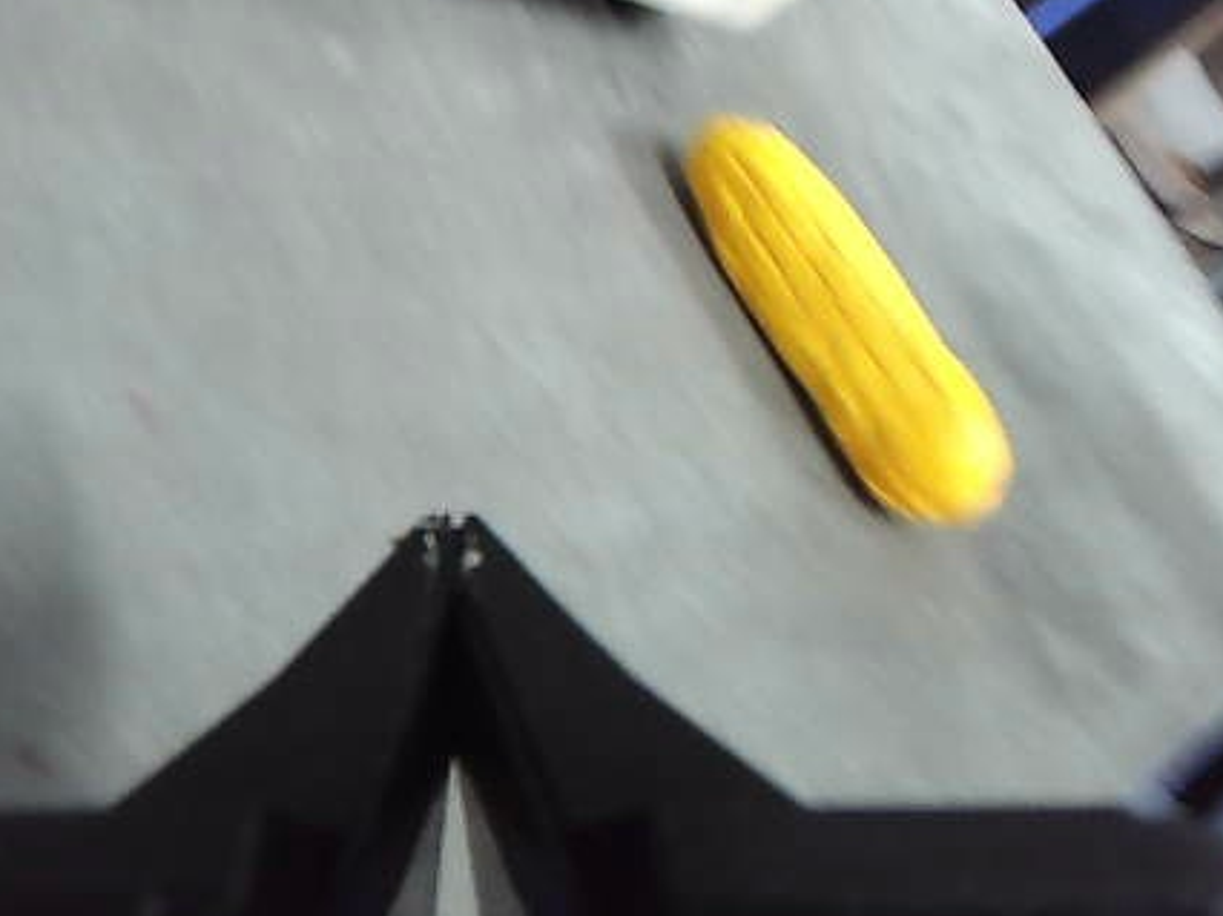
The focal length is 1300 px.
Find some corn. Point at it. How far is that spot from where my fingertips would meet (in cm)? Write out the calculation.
Where the fingertips would meet: at (459, 610), depth ≈ 12.3 cm
Corn: at (922, 437), depth ≈ 35.7 cm
Forward = object depth − fingertip depth = 35.7 − 12.3 = 23.4 cm
Right of the fingertips ≈ 12.8 cm
Down from the fingertips ≈ 0.9 cm
Straight-line distance = √(forward² + right² + down²) = √(23.4² + 12.8² + 0.9²) = 26.7 cm
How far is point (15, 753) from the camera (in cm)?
17.2
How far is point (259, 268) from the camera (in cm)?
25.3
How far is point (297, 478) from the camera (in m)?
0.23
